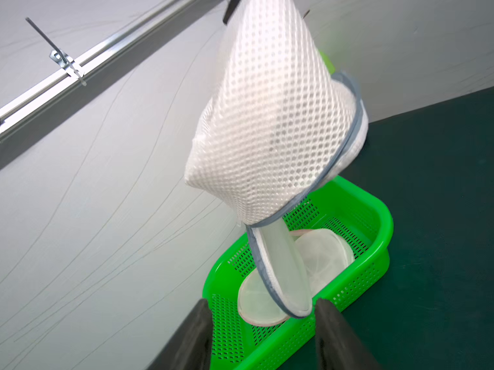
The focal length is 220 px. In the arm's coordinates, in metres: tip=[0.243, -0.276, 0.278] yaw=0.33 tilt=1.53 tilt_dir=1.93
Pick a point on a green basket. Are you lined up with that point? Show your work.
Green basket: at (385, 236)
Going straight down, the gripper lands: below the picture
Error right in the picture ≈ 0.059 m
Error up in the picture ≈ 0.160 m
Picture right, in the arm's axes = (cos(yaw), sin(yaw)) = (cos(0.33), sin(0.33)) = (0.946, 0.324)
Picture up, in the arm's axes = (-sin(yaw), cos(yaw)) = (-0.324, 0.946)
Move = error right * picture right + error up * picture up = 0.059 * (0.946, 0.324) + 0.160 * (-0.324, 0.946) = (0.004, 0.170) m
Goal = tip + move = (0.243, -0.276) + (0.004, 0.170) = (0.247, -0.106) m
Length of the move = sqrt(0.004^2 + 0.170^2) = 0.170 m
Lined up (within 0.02 m)? 0.170 >= 0.02, so no
